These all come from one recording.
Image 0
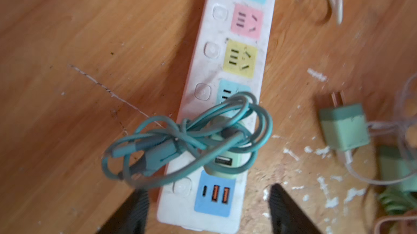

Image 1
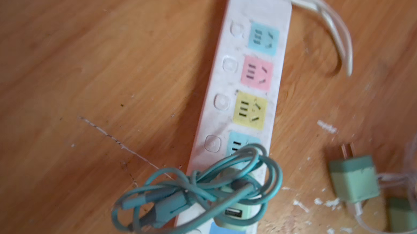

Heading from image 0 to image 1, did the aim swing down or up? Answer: Up
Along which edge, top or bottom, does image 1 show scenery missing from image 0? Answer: Top
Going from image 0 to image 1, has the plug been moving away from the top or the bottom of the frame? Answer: The top
